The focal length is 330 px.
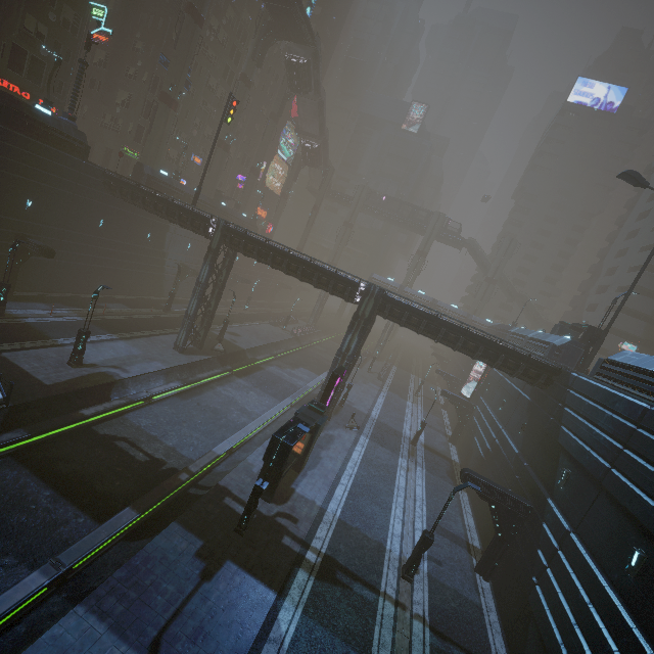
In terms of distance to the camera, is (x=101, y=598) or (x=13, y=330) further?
(x=13, y=330)

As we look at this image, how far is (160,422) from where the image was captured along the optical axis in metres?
20.7

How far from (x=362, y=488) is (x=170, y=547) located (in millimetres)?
11913

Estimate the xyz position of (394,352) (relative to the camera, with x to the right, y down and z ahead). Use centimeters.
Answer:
(1579, 582, 7600)

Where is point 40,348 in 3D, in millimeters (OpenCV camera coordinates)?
(-18312, 1404, 20891)

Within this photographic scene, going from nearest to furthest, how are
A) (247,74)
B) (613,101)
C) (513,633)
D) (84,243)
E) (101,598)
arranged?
(101,598)
(513,633)
(84,243)
(247,74)
(613,101)

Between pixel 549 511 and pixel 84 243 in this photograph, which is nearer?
pixel 549 511

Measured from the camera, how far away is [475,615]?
15148mm

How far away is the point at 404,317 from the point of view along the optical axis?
894 inches

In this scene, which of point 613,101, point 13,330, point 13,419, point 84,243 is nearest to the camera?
point 13,419

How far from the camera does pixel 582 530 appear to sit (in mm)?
13258

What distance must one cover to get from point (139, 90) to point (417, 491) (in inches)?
2041

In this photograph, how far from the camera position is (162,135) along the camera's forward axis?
37406 mm

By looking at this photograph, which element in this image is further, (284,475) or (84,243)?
(84,243)

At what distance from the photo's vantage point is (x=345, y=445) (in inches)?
997

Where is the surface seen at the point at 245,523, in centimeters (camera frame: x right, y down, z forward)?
(-347, 839, 1395)

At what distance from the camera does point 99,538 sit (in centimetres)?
1202

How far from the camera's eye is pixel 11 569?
35.2 feet

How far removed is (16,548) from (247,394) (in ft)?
59.3

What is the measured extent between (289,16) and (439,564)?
188ft

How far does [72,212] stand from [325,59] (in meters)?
66.6

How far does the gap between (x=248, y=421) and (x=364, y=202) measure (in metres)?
56.3

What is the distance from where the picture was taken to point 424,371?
6856 cm
